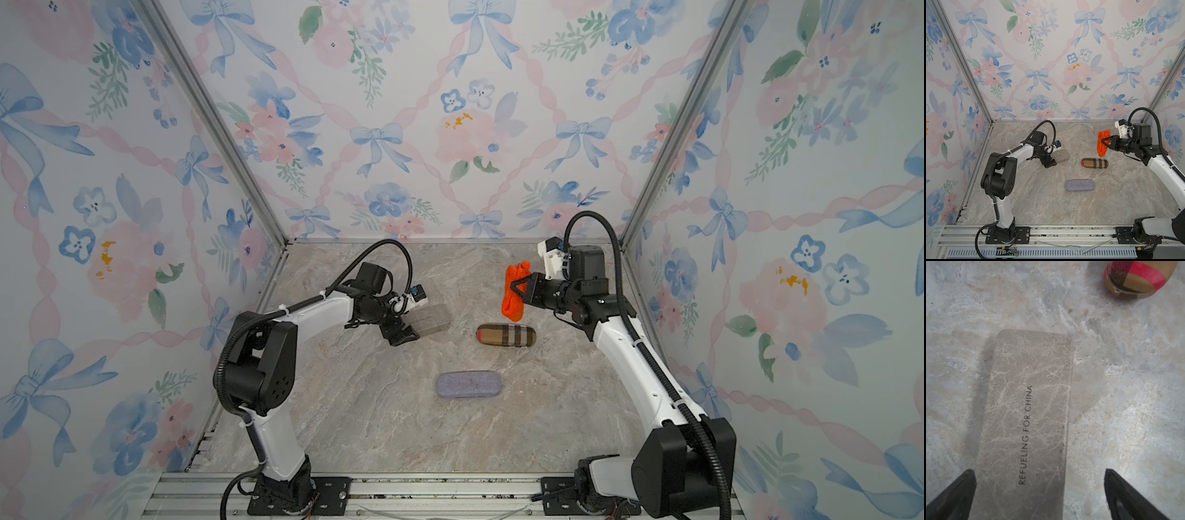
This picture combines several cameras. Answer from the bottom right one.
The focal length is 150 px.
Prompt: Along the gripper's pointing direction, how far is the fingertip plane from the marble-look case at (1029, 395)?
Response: 4.0 cm

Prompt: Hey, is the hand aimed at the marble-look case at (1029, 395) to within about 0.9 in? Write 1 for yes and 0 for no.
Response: 0

